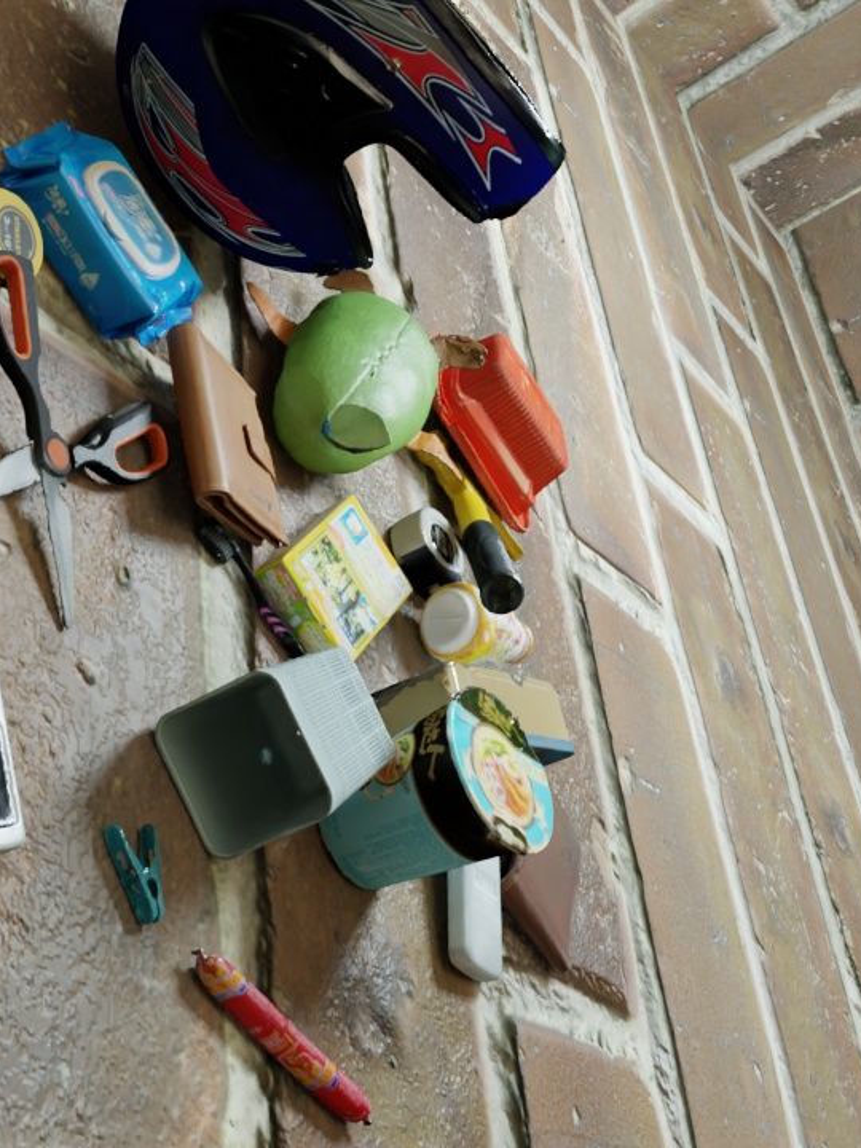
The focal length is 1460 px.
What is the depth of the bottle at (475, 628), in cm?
115.4
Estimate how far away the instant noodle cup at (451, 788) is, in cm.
91.9
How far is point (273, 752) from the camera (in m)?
0.81
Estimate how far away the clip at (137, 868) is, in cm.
76.5
